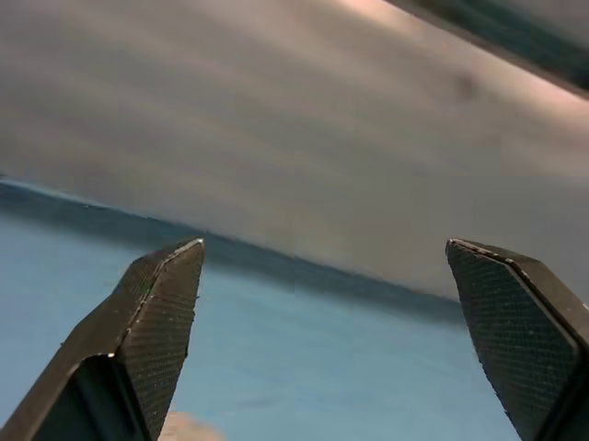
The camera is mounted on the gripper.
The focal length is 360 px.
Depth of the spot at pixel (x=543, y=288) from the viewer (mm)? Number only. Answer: 68
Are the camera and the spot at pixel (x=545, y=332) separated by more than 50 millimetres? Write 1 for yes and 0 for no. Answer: 1
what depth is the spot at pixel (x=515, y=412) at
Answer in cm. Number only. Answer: 7.3
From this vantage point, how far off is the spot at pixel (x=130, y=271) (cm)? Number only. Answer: 7.6
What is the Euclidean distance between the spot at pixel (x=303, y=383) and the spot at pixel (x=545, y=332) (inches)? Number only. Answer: 10.2
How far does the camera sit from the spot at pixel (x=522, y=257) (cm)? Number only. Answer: 7.7
